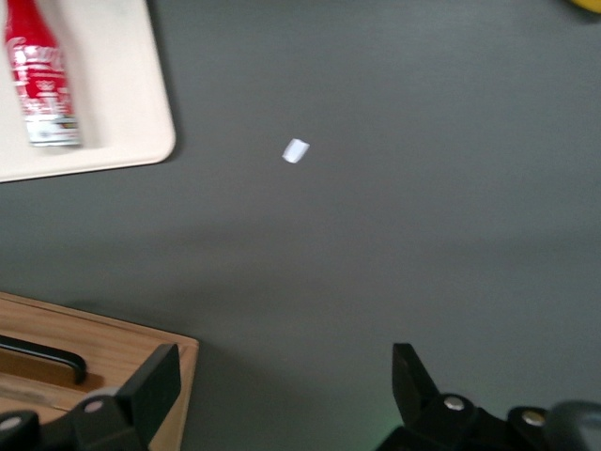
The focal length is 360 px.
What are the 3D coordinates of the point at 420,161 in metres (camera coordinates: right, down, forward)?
(0.146, -0.082, 0.458)

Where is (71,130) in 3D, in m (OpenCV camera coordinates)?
(-0.291, -0.120, 0.448)

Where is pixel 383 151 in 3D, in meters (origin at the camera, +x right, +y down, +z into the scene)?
(0.099, -0.094, 0.456)

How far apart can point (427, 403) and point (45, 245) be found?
22.39 inches

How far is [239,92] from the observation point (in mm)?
440

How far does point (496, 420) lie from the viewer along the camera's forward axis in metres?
0.097

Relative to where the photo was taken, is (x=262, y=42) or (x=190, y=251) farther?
(x=190, y=251)

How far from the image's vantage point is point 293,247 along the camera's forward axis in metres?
0.496

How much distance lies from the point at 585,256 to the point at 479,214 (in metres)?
0.164

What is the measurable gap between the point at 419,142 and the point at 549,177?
0.177 meters

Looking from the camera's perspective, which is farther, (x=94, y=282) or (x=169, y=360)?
(x=94, y=282)

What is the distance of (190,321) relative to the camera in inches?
21.01

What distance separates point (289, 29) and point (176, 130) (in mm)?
184

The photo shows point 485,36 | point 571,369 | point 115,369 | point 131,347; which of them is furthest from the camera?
point 571,369

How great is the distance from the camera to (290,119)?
1.468 feet

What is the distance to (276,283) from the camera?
0.512m

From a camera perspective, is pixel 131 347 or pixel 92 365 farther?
pixel 131 347

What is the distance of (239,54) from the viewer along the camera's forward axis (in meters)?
0.427

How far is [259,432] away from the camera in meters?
0.591

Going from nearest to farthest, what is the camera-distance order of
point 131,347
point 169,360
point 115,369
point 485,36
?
1. point 169,360
2. point 485,36
3. point 115,369
4. point 131,347

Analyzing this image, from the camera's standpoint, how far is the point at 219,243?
19.57 inches

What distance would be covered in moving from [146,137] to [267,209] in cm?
17.8

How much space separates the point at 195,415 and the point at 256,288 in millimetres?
254
